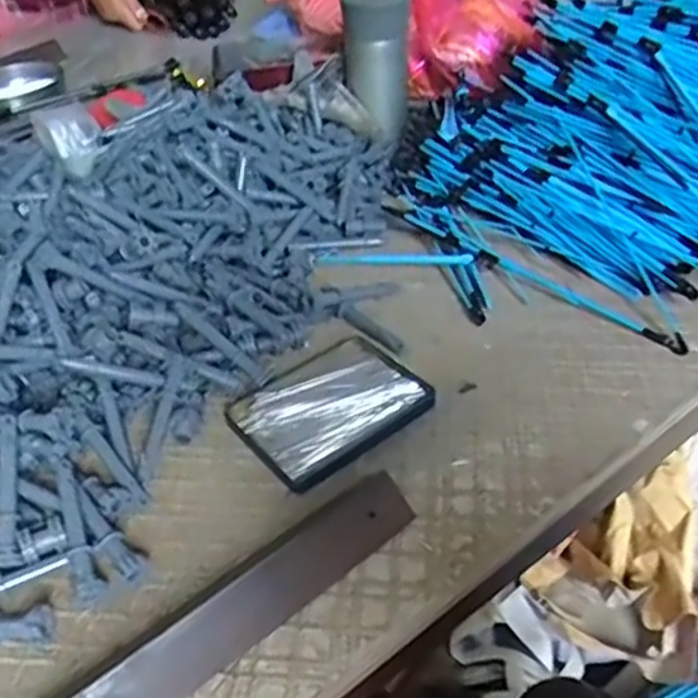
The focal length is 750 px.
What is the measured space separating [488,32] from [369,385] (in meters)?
0.53

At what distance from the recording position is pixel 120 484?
488 mm

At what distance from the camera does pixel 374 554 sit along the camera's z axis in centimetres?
45.0

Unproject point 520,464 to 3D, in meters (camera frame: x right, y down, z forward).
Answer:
(0.114, 0.077, 0.496)

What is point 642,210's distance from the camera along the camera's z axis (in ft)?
2.02

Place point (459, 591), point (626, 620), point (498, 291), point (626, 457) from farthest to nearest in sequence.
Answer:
point (626, 620), point (498, 291), point (626, 457), point (459, 591)

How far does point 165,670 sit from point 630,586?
2.330 ft

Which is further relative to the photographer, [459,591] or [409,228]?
[409,228]

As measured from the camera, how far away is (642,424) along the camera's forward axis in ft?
1.67

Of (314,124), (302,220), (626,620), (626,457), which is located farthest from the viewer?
(626,620)

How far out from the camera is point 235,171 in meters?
0.72

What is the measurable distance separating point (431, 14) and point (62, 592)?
0.74 m

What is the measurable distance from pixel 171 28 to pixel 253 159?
2.007 ft

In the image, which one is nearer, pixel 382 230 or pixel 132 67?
pixel 382 230

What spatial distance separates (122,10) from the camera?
3.900ft

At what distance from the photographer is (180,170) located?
694 mm

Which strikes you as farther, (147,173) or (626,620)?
(626,620)

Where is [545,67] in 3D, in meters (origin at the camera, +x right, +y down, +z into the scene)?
(0.176, -0.252, 0.668)

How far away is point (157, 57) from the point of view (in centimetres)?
118.1

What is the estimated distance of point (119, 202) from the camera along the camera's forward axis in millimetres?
665

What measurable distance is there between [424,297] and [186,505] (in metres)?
0.27

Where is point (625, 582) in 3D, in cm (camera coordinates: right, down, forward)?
(34.3, 28.9, 92.6)

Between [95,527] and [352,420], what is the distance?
0.608 feet
